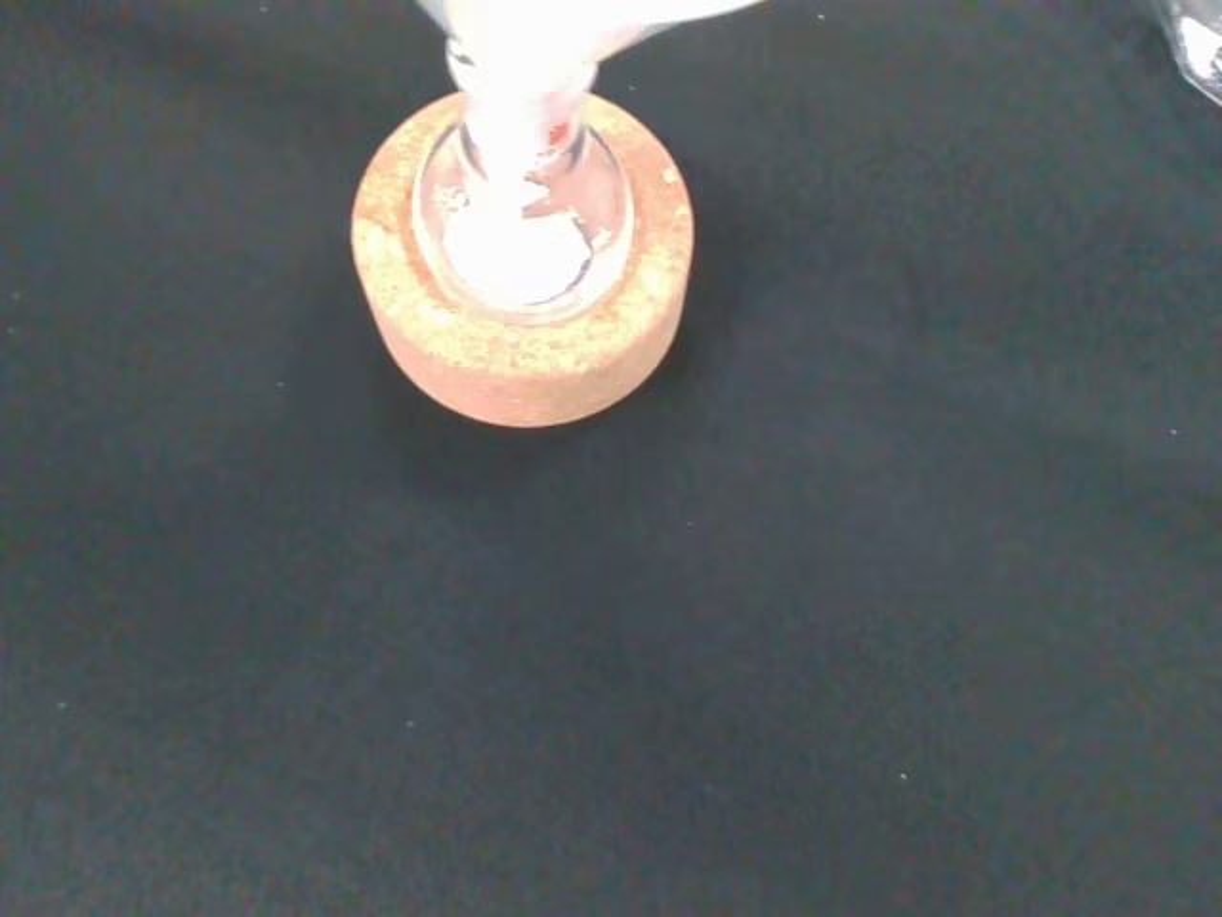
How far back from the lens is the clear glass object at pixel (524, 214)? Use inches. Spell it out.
Ten inches.
